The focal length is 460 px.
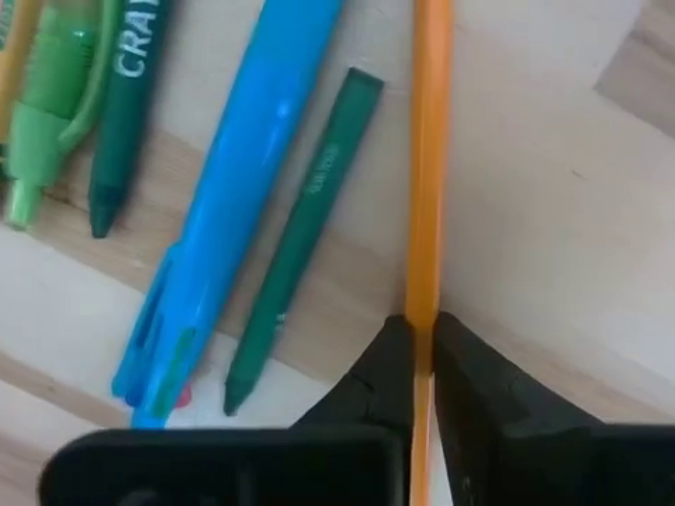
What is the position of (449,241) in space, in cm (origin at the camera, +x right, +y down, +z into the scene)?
(2.6, -0.3, 10.6)

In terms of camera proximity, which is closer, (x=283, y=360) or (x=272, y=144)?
(x=272, y=144)

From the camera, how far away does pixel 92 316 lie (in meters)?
0.120

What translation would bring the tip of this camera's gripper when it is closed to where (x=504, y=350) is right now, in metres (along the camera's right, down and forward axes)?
(0.023, 0.005, 0.005)

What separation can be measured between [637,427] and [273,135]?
79 millimetres

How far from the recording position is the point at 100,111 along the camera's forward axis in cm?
10.1

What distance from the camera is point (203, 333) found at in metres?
0.108

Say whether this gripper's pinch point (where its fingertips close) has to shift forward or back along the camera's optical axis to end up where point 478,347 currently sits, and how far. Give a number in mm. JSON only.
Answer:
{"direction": "back", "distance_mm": 23}

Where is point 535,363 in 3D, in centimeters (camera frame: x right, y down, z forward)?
(5.0, 2.8, 11.3)

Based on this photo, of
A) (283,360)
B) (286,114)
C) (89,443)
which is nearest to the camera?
(89,443)

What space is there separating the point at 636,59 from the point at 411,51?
47 mm

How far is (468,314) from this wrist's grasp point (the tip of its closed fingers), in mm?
14

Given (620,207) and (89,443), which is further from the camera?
(620,207)

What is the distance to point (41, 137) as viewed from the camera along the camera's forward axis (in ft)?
0.333

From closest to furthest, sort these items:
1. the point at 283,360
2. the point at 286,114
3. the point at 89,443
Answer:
the point at 89,443 → the point at 286,114 → the point at 283,360

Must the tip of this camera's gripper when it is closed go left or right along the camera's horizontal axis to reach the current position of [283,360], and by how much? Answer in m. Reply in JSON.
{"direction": "left", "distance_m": 0.033}

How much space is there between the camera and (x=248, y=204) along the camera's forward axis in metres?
0.098

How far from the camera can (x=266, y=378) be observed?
121 mm

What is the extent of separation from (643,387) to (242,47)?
12.7cm

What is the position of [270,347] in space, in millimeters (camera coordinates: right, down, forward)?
(-16, 23, 115)

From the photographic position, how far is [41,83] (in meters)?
0.098

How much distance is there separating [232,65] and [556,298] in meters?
0.092

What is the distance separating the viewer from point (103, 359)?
12.4 centimetres

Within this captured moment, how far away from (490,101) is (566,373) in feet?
0.231

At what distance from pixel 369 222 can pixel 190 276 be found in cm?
4.2

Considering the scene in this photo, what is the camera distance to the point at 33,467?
5.37 inches
